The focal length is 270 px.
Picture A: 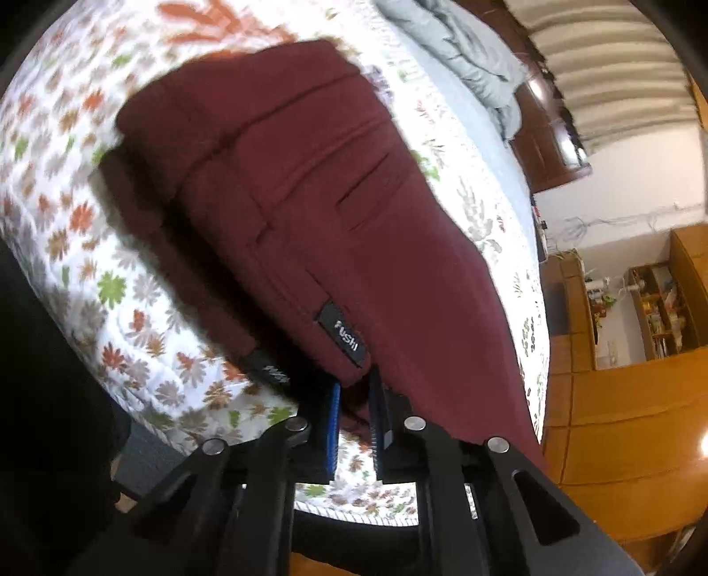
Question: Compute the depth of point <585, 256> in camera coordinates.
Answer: 1817 mm

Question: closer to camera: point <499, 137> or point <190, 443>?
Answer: point <190, 443>

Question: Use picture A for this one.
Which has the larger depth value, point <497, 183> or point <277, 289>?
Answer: point <497, 183>

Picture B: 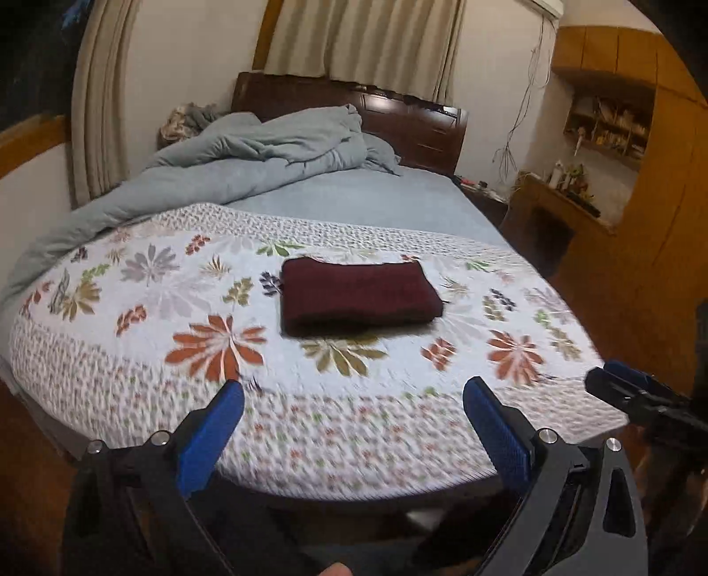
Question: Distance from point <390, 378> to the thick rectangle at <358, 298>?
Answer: 174 mm

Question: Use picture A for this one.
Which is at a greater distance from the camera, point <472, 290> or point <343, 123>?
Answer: point <472, 290>

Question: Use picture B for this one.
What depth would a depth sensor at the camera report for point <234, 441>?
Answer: 312 mm

